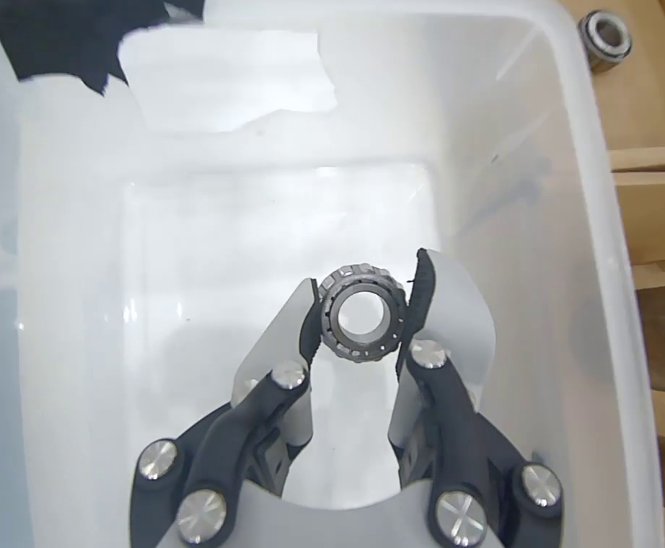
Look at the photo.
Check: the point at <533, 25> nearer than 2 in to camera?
No
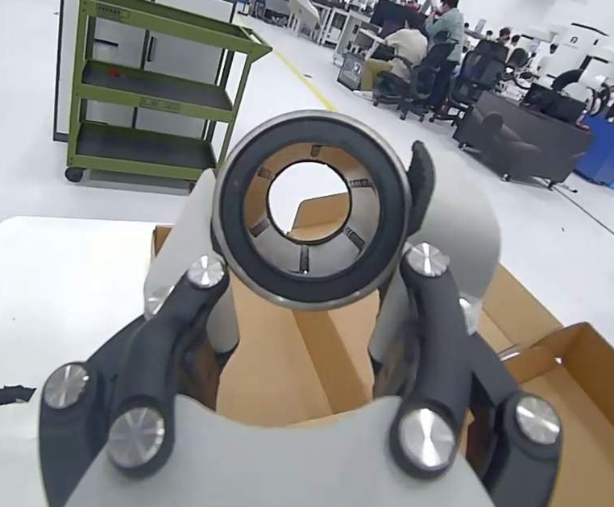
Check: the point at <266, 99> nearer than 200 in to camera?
Yes
